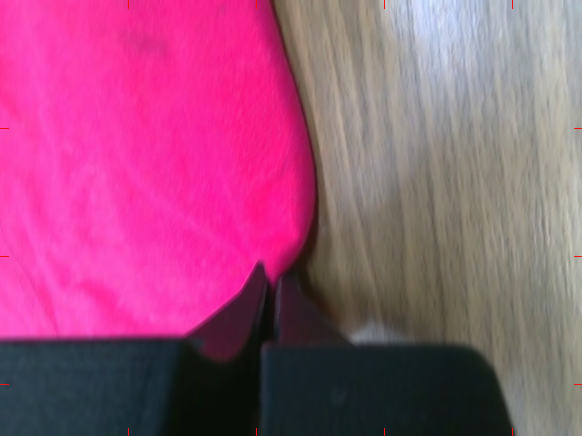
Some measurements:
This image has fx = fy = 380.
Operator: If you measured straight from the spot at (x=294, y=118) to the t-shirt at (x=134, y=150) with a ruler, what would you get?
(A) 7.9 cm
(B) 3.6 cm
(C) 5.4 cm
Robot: A
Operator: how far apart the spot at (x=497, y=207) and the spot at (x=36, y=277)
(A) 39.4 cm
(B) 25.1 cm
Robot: B
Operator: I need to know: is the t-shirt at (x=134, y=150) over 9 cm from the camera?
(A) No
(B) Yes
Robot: B
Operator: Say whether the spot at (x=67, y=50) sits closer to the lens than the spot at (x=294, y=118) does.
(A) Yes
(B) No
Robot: B
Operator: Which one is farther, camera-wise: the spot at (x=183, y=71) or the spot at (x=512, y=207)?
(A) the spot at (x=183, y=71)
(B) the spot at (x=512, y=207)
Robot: A
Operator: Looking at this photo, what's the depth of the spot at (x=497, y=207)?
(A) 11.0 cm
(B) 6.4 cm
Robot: A
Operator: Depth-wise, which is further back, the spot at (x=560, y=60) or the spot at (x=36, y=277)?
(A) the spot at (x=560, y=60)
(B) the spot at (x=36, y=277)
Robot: B
